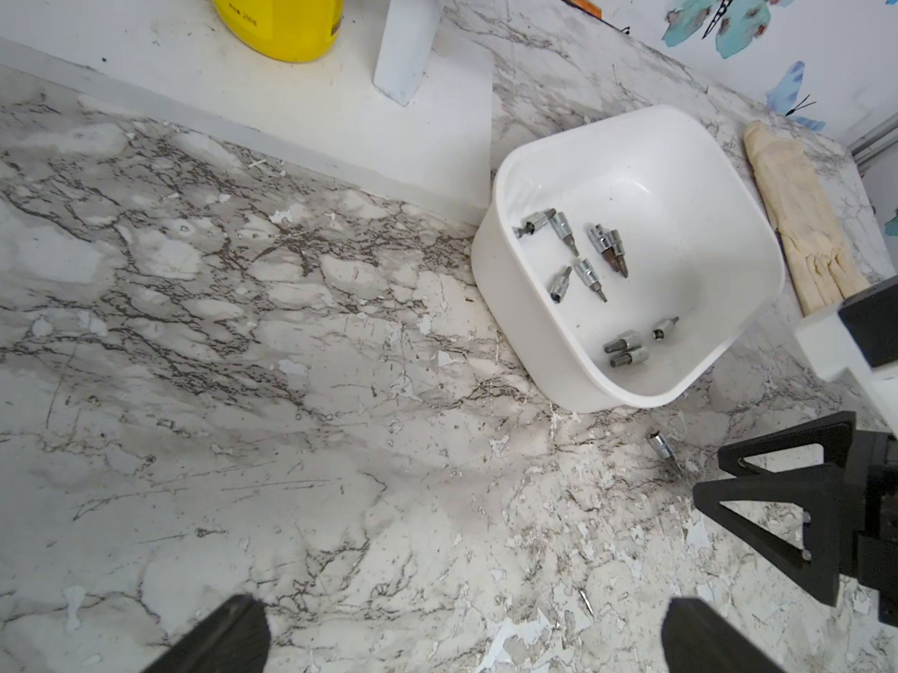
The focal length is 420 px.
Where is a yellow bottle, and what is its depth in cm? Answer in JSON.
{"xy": [287, 23], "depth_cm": 23.6}
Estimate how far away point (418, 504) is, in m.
0.23
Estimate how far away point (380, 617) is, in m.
0.21
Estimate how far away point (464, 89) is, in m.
0.32
